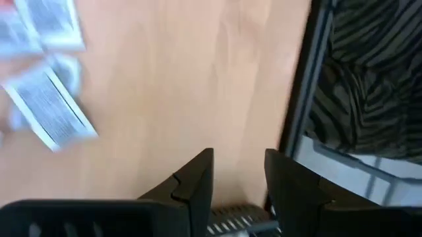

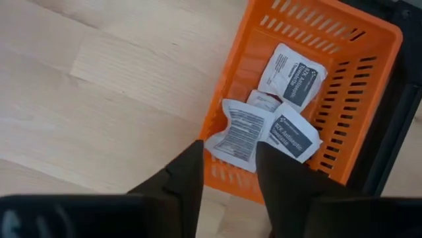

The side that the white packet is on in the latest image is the right.
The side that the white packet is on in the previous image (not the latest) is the left.
